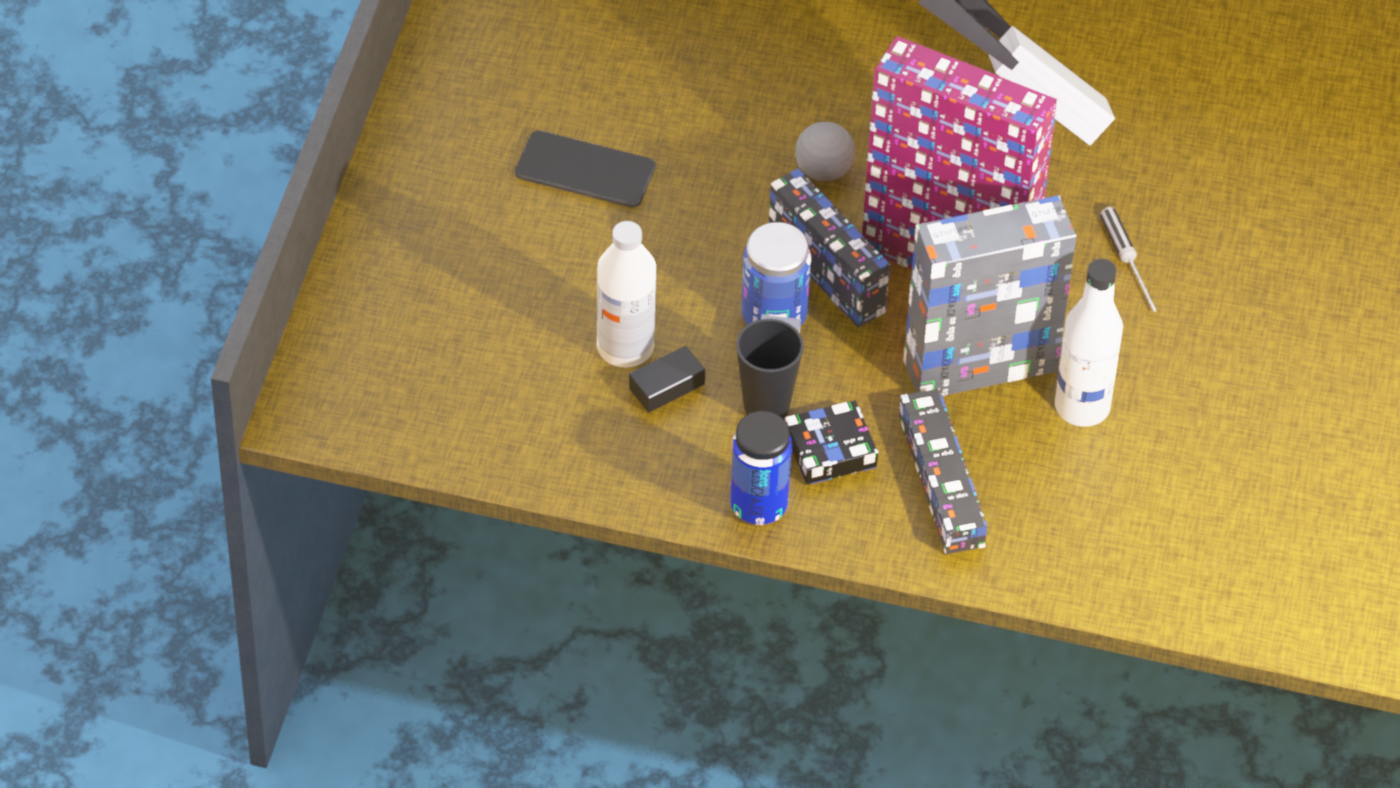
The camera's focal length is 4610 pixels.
Operator: From where this photo was taken, how far away is the box @ [833, 248]? A rough figure will do. Answer in a sentence.
Robot: Its depth is about 5.0 m.
Operator: depth of the block @ [667, 379]
A rough figure will do. Answer in a sentence.
Robot: That's 4.9 m.
Operator: How far is the bottle @ [626, 299] from me, looking through this camera? A rough figure will do. Tell me briefly.
Robot: About 4.9 m from the camera.
Operator: How far from the camera would you say the phone @ [585, 168] is? A rough figure will do. Answer in a sentence.
Robot: It's 5.1 m away.
Operator: So how far away from us is the spot at [807, 158] in this picture? A rough figure will do. Answer in a sentence.
Robot: The depth is 5.1 m.
